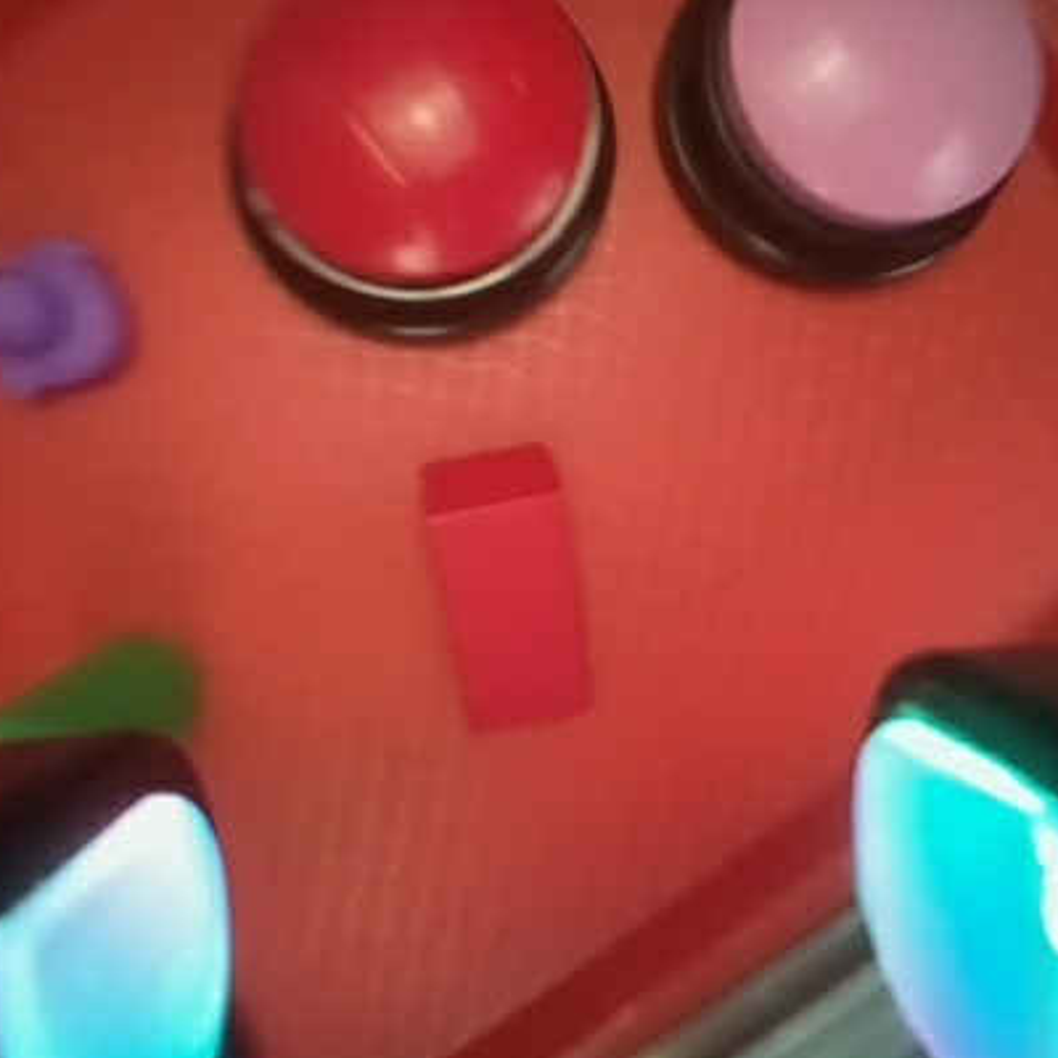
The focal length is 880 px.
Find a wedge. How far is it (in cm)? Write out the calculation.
Position in the image: (506, 580)
Endpoints: (483, 453), (537, 720)
Apparent span = √((537 - 483)² + (720 - 453)²) = 272 px
True span ≈ 6.5 cm
Depth = focal length · true span / apparent span = 880 · 6.5 / 272 = 21.0 cm
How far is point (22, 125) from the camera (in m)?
0.203
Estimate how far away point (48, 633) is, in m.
0.206
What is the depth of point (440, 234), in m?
0.180
